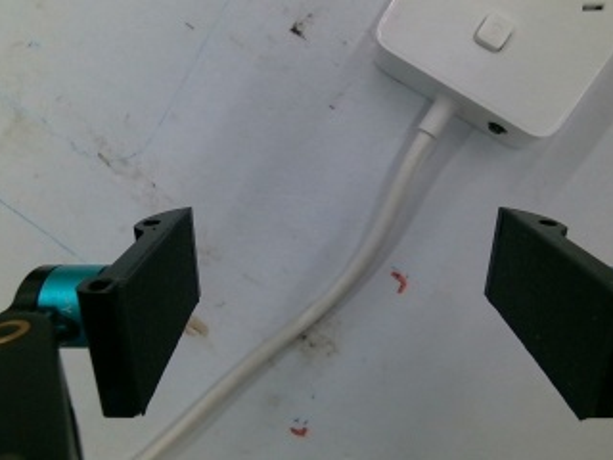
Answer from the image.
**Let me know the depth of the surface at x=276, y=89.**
Around 8.4 in

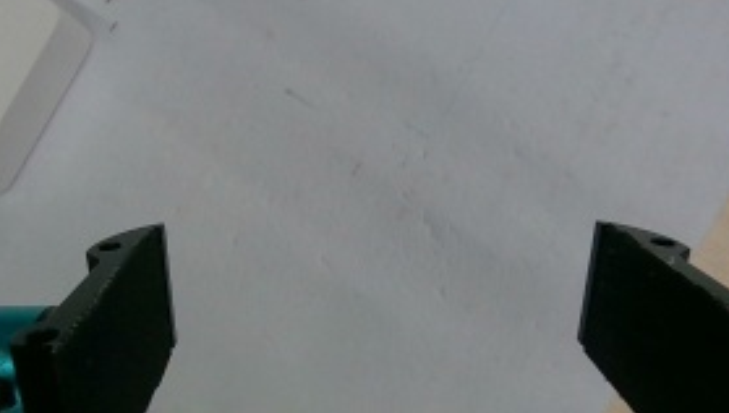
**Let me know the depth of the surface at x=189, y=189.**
Around 9.6 in

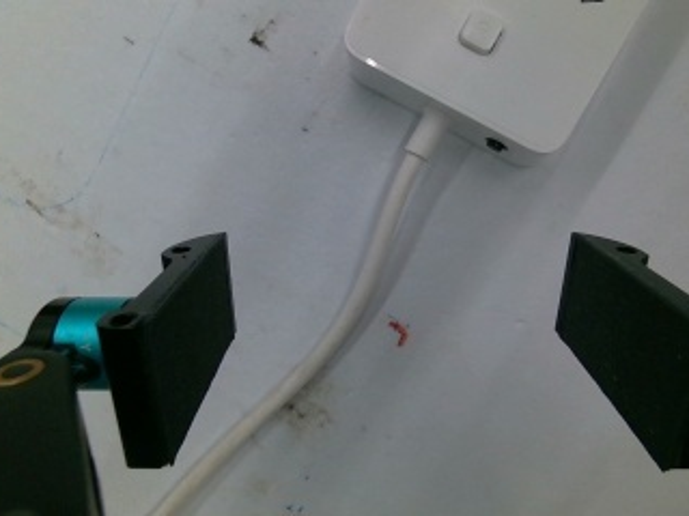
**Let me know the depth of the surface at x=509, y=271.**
Around 7.4 in

